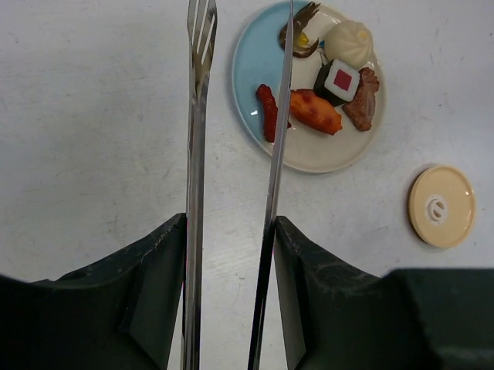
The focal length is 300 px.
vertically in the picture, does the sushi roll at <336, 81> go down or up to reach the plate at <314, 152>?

down

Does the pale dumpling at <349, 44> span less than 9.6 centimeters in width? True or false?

true

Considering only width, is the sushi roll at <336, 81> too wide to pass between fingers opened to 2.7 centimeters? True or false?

true

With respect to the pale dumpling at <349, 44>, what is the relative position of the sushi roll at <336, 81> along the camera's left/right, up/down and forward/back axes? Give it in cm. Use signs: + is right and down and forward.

(-1.4, 4.3, 0.1)

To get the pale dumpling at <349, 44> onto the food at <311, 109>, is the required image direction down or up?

down

